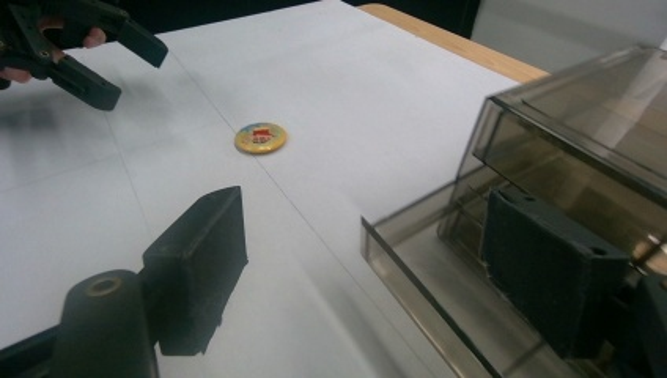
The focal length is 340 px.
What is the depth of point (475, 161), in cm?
17.2
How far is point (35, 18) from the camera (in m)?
0.237
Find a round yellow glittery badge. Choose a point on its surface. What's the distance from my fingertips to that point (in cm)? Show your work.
Where the fingertips would meet: at (359, 208), depth ≈ 11.2 cm
Round yellow glittery badge: at (260, 137), depth ≈ 29.1 cm
Forward = object depth - fingertip depth = 29.1 - 11.2 = 17.9 cm
Right of the fingertips ≈ -7.0 cm
Down from the fingertips ≈ -5.0 cm
Straight-line distance = sqrt(forward^2 + right^2 + down^2) = sqrt(17.9^2 + (-7.0)^2 + (-5.0)^2) = 19.9 cm
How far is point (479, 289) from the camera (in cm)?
20.0
